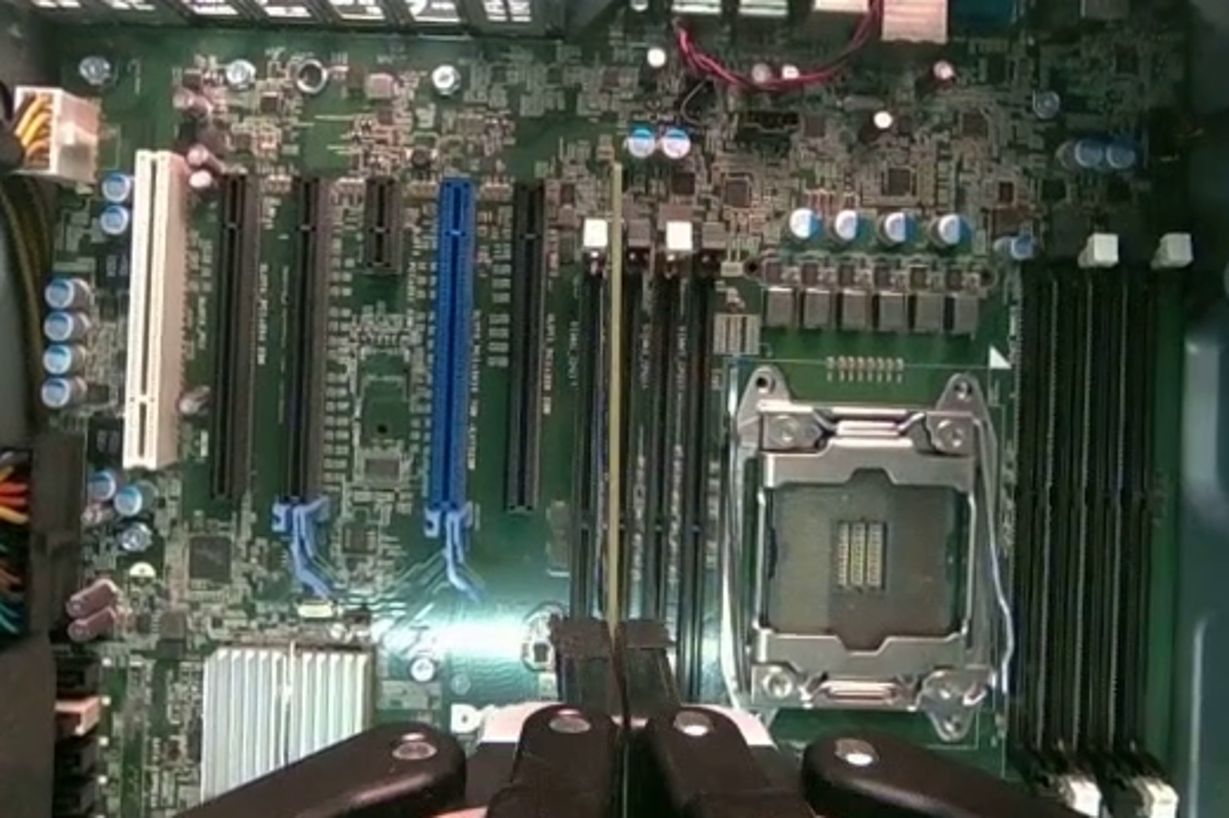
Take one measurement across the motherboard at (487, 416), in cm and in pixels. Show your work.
Real size ≈ 30.1 cm
Opposite edges: (87, 436), (1159, 383)
Size in pixels = √((1159 - 87)² + (436 - 383)²) = 1073 px
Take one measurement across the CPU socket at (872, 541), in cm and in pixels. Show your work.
Real size ≈ 8.3 cm
Opposite edges: (870, 709), (875, 408)
Size in pixels = √((875 - 870)² + (709 - 408)²) = 301 px
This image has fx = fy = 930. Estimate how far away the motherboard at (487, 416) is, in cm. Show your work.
Depth = focal length · real size / size in pixels = 930 · 30.1 / 1073 = 26.1 cm
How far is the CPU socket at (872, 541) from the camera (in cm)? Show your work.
Depth = focal length · real size / size in pixels = 930 · 8.3 / 301 = 25.6 cm
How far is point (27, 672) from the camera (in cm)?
22.6
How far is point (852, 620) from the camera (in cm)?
25.9
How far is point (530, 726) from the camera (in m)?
0.097
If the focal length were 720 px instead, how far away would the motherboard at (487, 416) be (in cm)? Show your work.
Depth = focal length · real size / size in pixels = 720 · 30.1 / 1073 = 20.2 cm
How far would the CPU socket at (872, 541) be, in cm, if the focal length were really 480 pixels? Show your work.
Depth = focal length · real size / size in pixels = 480 · 8.3 / 301 = 13.2 cm
